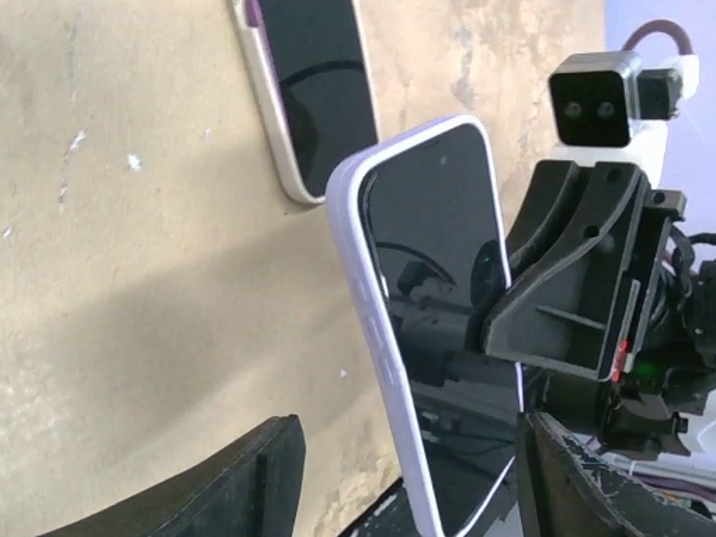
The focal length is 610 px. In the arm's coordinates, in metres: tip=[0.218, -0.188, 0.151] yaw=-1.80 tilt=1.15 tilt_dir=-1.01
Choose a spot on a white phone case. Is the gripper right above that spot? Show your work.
White phone case: pixel (348, 176)
Spot straight below the gripper: (88, 362)
Offset right in the image ≈ 0.012 m
Offset up in the image ≈ 0.062 m
Image right, in the arm's axes = (cos(yaw), sin(yaw)) = (cos(-1.80), sin(-1.80)) = (-0.227, -0.974)
Image up, in the arm's axes = (-sin(yaw), cos(yaw)) = (0.974, -0.227)
Move = offset right × image right + offset up × image up = 0.012 × (-0.227, -0.974) + 0.062 × (0.974, -0.227) = (0.058, -0.026) m
Goal = tip + move = (0.218, -0.188) + (0.058, -0.026) = (0.276, -0.214) m
Length of the move = √(0.058² + (-0.026)²) = 0.064 m
Lined up (within 0.02 m)? 0.064 ≥ 0.02, so no
